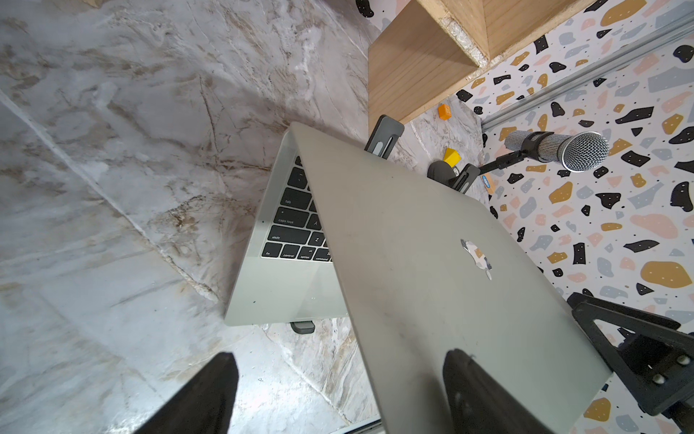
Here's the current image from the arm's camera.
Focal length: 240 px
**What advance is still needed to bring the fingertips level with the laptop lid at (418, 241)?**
Looks like 8.6 cm.

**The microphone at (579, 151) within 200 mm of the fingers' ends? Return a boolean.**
False

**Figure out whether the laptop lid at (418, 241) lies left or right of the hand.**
Hmm, right.

